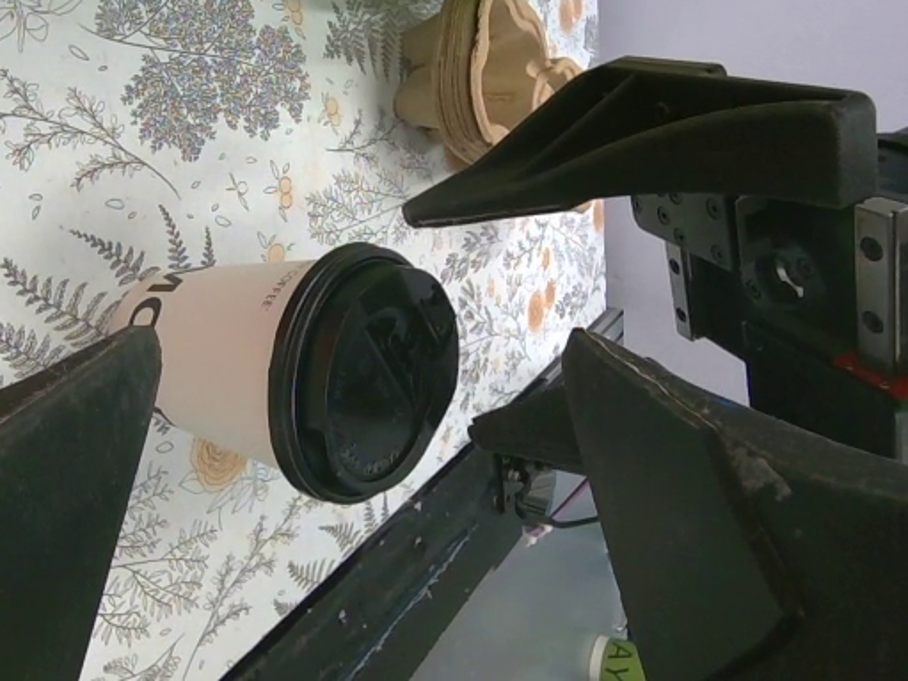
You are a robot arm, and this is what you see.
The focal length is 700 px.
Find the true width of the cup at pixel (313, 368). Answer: roughly 3.0 in
